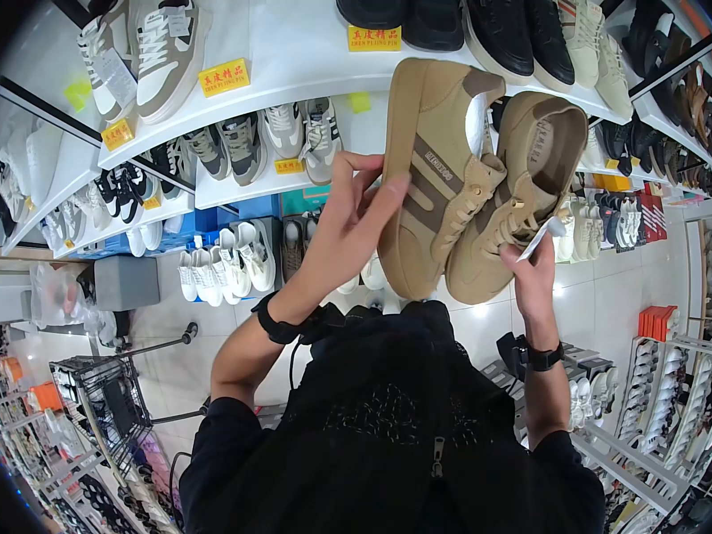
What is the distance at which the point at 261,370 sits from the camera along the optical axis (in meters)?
0.335

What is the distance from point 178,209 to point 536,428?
3.486 feet

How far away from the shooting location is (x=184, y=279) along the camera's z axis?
116.8 centimetres

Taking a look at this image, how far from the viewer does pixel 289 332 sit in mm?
301

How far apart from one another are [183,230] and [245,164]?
651 mm

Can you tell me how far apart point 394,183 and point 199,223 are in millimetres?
1147

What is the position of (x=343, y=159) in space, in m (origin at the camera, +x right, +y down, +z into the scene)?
(-0.012, -0.097, 0.236)

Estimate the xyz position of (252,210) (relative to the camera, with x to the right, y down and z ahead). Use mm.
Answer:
(-424, -229, 1051)

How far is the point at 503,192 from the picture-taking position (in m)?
0.227

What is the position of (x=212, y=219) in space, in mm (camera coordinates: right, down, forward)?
(-732, -241, 1250)

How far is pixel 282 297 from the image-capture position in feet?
0.871

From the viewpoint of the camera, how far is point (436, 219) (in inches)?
9.67

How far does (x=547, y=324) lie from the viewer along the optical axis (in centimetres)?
28.4

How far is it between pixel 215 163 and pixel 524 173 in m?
0.743

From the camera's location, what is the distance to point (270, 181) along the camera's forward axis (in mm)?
700

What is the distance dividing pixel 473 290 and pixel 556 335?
14.6 centimetres

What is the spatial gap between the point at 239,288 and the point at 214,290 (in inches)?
8.45

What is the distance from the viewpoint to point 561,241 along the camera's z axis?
94.2 cm
